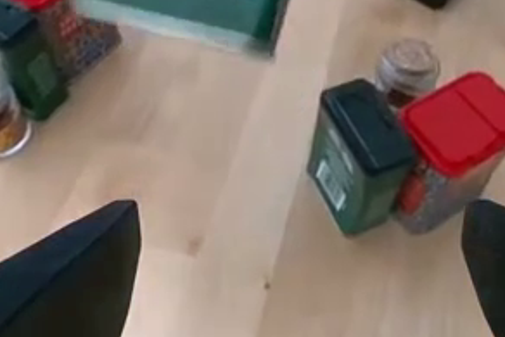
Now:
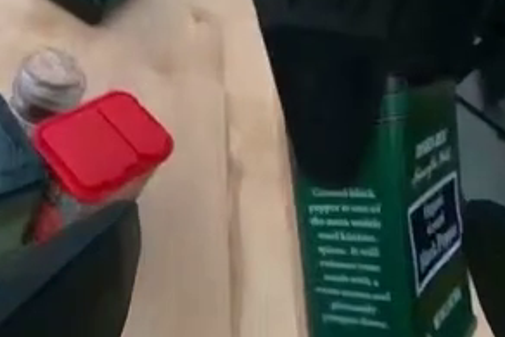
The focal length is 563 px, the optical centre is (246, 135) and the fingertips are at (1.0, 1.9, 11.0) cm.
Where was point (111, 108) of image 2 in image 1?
[469, 88]
